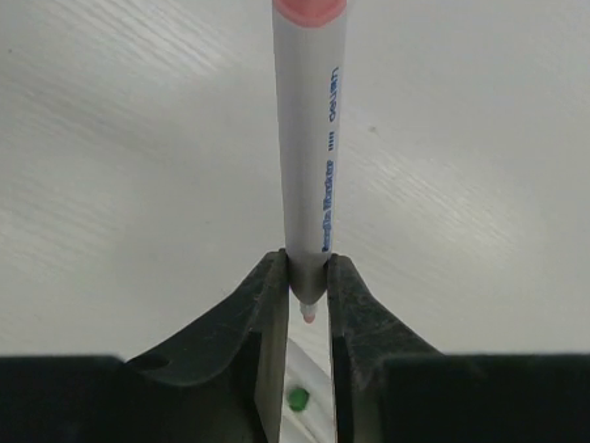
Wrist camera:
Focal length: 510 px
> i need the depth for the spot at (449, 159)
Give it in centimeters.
~27.7 centimeters
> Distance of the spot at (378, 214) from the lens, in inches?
~10.9 inches
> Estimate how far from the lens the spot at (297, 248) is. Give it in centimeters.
~12.8 centimeters
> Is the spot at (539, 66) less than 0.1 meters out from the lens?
nope
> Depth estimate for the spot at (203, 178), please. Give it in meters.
~0.255 meters
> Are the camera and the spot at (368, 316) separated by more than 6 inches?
nope
